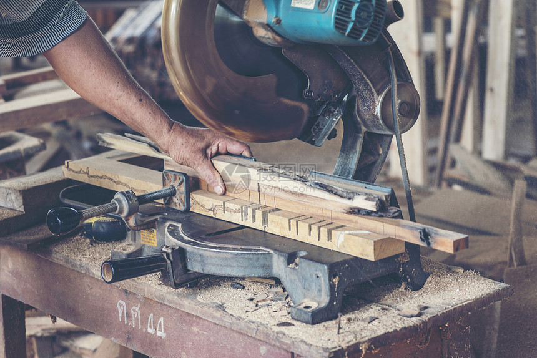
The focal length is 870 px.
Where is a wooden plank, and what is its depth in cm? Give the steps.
Pixel: (265, 214)
Opposite edges: (65, 170), (461, 248)
Size in the image = sqrt((461 - 65)^2 + (248 - 170)^2) = 404 px
Physical size: about 64.4 cm
Distance from the camera = focal length * physical size / size in the image = 870 * 64.4 / 404 = 138.7 cm
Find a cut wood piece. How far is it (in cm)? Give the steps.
Pixel: (270, 181)
Opposite edges: (100, 141), (385, 206)
Size in the image = sqrt((385 - 100)^2 + (206 - 141)^2) = 292 px
Physical size: about 45.9 cm
Distance from the camera = focal length * physical size / size in the image = 870 * 45.9 / 292 = 136.8 cm
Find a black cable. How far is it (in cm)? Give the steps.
Pixel: (399, 137)
Opposite edges: (388, 48), (411, 221)
Size in the image = sqrt((411 - 388)^2 + (221 - 48)^2) = 175 px
Physical size: about 26.9 cm
Distance from the camera = focal length * physical size / size in the image = 870 * 26.9 / 175 = 133.7 cm
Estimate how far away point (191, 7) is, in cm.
126.6
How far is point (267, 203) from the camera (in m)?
1.404
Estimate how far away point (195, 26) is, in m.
1.276
